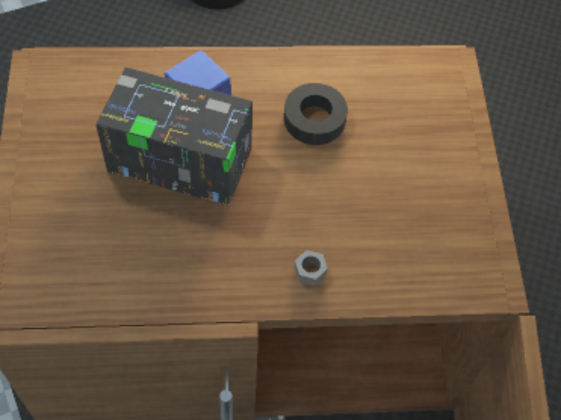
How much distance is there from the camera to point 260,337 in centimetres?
101.9

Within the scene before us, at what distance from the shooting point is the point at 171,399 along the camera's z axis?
34.36 inches

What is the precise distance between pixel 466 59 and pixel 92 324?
46.8cm

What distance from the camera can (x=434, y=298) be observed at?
767 mm

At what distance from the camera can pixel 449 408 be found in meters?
0.996

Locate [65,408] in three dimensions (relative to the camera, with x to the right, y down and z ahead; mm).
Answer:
(-217, 201, 880)

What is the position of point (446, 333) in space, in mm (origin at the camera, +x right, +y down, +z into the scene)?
(191, 141, 990)

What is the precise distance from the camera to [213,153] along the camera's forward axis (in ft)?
2.438

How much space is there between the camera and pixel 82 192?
80.8 cm

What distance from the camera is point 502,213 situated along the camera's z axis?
814 mm

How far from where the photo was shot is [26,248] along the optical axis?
776 mm

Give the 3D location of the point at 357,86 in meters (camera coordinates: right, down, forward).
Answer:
(0.079, -0.126, 0.884)

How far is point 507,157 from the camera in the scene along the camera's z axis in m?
1.188
